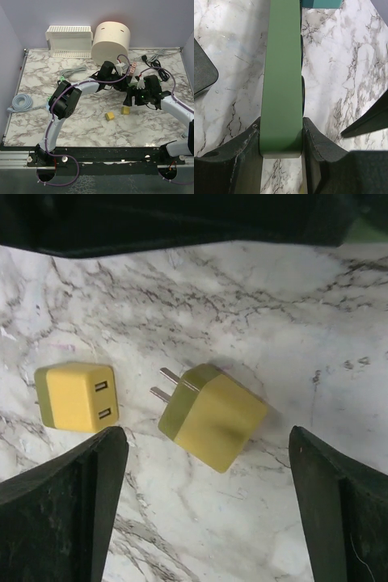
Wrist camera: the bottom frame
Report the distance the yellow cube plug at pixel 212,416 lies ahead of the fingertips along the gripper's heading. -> Approximately 21 millimeters.
